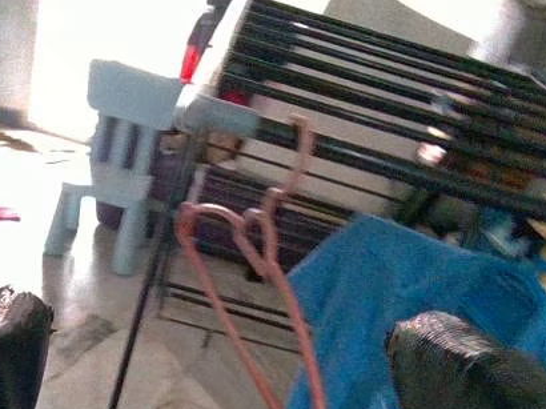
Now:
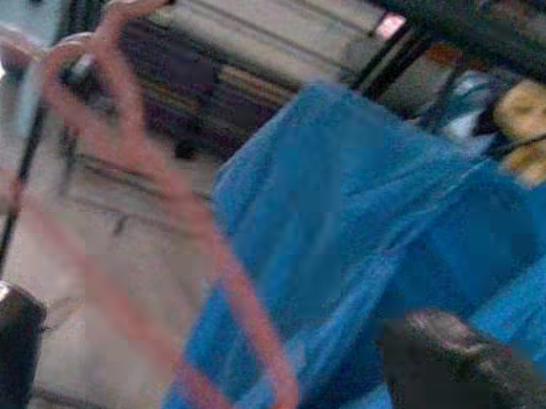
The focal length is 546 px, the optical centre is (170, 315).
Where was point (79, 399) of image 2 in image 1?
out of view
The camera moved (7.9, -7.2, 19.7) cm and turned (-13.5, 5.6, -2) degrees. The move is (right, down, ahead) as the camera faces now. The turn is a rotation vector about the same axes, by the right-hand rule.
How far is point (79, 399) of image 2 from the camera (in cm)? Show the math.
Match in image 1: out of view, so can't triangulate
Estimated depth ~ 101.4 cm
